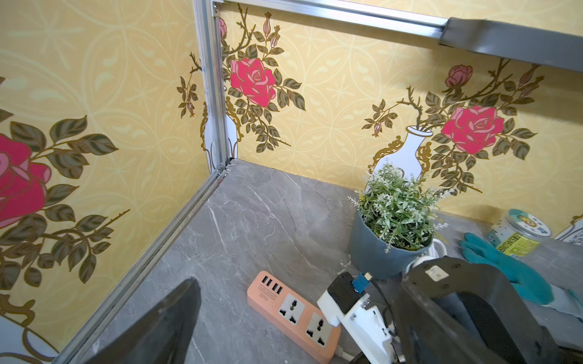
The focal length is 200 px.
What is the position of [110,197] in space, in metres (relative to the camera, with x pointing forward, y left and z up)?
(0.343, 0.308, -0.033)

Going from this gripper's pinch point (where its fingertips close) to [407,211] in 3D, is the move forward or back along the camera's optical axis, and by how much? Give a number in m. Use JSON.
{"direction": "forward", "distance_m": 0.232}

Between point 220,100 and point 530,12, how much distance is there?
658 mm

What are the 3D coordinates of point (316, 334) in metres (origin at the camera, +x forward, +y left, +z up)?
(0.307, -0.035, -0.223)

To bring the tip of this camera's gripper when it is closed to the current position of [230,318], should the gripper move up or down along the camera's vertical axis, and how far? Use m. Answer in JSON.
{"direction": "down", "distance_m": 0.168}

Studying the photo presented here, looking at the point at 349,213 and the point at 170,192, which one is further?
the point at 349,213

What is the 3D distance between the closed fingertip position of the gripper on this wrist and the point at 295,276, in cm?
33.3

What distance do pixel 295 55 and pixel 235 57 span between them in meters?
0.152

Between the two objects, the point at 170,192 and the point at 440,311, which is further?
the point at 170,192

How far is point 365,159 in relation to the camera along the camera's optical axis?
0.589 meters

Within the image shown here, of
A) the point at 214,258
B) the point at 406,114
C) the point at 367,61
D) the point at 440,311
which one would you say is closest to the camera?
the point at 440,311

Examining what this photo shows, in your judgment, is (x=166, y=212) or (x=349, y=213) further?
(x=349, y=213)

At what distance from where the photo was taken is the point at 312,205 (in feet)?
1.808

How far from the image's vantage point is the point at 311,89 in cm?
51.6

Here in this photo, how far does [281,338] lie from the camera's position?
1.061 ft

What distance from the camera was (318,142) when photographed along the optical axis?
590 mm

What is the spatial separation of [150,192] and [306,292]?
1.205 feet

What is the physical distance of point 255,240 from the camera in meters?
0.449

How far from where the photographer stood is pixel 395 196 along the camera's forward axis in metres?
0.330

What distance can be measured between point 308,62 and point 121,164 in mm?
427

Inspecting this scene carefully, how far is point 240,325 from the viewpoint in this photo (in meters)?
0.330

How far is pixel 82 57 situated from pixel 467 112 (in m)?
0.712

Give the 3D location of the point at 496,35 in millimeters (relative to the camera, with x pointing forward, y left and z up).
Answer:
(281, -281, 183)

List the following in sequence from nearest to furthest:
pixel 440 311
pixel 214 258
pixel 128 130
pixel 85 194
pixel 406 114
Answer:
pixel 440 311, pixel 85 194, pixel 128 130, pixel 214 258, pixel 406 114

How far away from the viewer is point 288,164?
651 mm

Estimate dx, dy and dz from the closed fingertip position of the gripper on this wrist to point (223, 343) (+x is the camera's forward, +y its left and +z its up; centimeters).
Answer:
(21.5, 10.7, -18.8)

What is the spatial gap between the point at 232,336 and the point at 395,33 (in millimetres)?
606
